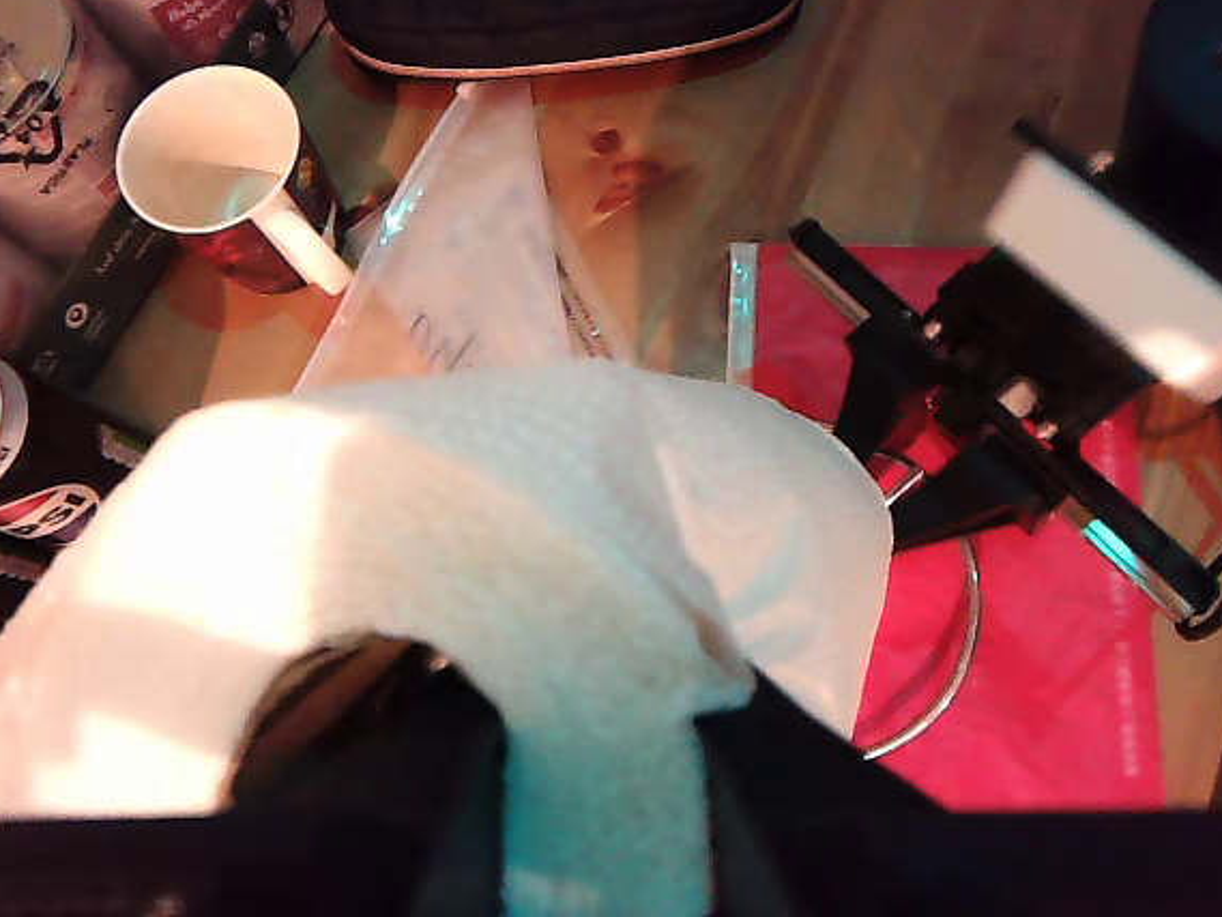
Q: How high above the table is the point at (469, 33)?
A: Its height is 38 mm.
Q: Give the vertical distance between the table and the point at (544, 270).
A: Its height is 0 mm.
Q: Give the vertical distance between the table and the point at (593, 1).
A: It's 40 mm up.
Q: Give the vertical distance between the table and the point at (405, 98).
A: It's 0 mm up.
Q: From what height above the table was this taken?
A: It's 425 mm up.
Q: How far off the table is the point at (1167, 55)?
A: Its height is 205 mm.
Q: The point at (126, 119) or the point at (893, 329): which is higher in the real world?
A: The point at (893, 329) is higher.
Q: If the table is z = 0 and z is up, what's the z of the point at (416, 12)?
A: It's 42 mm up.
